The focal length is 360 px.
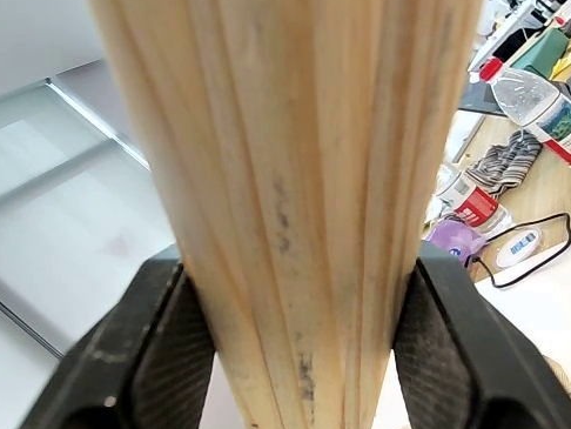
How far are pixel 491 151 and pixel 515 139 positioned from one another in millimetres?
56

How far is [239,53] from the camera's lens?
48 millimetres

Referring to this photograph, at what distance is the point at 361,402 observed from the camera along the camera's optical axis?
0.281 feet

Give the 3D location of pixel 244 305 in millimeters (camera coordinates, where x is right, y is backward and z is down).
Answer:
(-8, -68, 17)

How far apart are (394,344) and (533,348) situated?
0.033m

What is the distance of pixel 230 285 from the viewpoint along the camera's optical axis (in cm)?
6.6

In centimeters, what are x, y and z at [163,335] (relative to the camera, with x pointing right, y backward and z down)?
(-2.0, -6.0, 2.0)

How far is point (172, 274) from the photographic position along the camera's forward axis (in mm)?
70

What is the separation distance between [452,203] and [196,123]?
639 mm

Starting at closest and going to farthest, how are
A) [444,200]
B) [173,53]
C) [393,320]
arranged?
[173,53] → [393,320] → [444,200]

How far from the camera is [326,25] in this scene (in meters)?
0.047

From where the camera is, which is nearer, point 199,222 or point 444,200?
point 199,222

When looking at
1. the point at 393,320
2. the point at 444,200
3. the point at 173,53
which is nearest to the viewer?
the point at 173,53

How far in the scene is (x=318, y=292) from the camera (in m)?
0.064

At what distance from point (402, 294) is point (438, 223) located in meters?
0.618

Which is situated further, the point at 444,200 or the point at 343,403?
the point at 444,200

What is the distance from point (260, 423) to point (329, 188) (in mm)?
66

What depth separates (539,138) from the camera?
48.0 centimetres

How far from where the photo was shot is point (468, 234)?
23.88 inches

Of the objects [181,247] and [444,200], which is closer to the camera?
[181,247]

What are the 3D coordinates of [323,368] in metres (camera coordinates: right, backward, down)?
(0.008, -0.074, 0.033)

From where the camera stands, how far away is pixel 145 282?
0.068 meters

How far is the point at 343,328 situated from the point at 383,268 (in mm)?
15
